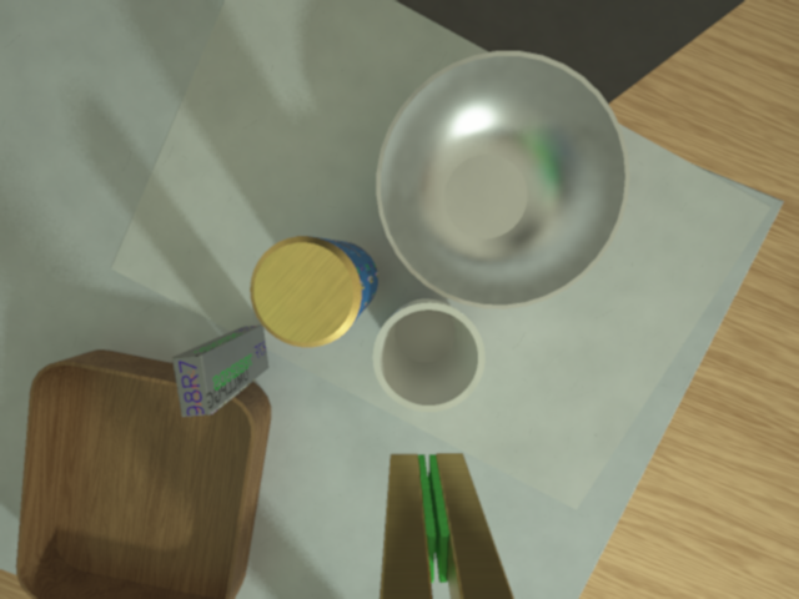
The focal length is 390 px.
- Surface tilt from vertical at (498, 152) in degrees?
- 81°
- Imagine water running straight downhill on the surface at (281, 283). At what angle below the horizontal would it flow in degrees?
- 0°
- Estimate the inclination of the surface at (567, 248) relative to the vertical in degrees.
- 32°
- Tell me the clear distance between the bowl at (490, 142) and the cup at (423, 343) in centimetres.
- 0.4 centimetres
